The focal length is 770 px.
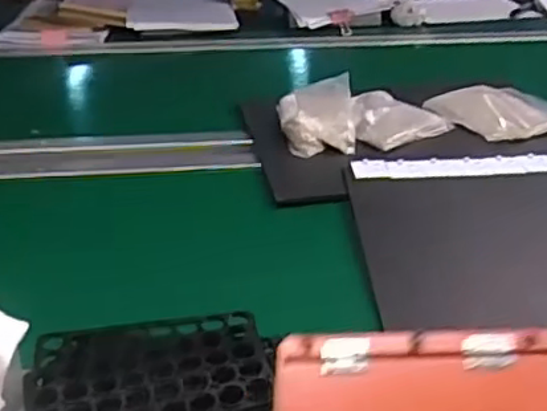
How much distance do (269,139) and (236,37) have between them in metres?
0.489

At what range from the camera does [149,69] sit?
153.0 cm

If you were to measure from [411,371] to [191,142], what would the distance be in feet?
2.695

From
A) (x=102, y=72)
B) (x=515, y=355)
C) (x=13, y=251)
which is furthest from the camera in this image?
(x=102, y=72)

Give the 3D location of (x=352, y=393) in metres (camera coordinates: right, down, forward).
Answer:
(0.046, 0.109, 0.449)

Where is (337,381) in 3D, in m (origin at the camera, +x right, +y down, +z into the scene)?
(0.038, 0.104, 0.457)

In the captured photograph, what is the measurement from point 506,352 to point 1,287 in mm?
850

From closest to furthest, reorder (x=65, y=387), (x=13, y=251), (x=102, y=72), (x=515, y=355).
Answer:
(x=515, y=355), (x=65, y=387), (x=13, y=251), (x=102, y=72)

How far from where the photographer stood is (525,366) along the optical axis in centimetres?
43.3

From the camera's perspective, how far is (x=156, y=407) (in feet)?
2.019

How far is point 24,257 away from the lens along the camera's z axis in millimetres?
1086

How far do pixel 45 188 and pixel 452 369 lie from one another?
29.88 inches

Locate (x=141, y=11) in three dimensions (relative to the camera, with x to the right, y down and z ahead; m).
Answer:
(-0.279, -0.409, 1.645)

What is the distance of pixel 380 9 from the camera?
5.399ft

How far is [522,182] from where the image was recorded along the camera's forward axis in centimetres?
104.1

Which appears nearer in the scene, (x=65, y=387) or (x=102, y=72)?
(x=65, y=387)

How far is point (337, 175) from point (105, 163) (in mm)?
341

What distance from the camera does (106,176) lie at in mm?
1053

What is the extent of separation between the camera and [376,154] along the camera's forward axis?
42.84 inches

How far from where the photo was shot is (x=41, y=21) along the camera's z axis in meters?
1.611

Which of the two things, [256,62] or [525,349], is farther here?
[256,62]

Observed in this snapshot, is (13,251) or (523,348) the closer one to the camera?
(523,348)

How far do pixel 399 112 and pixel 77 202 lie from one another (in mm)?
488
